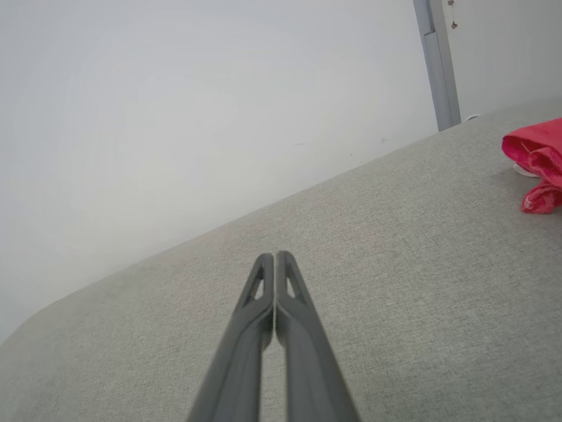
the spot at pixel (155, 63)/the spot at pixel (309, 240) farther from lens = The spot at pixel (155, 63)
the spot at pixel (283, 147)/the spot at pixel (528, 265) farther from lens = The spot at pixel (283, 147)
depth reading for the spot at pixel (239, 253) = 36.0 cm
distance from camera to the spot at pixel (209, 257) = 38.8 cm
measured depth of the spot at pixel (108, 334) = 35.1 cm
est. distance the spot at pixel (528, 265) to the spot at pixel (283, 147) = 45.3 cm
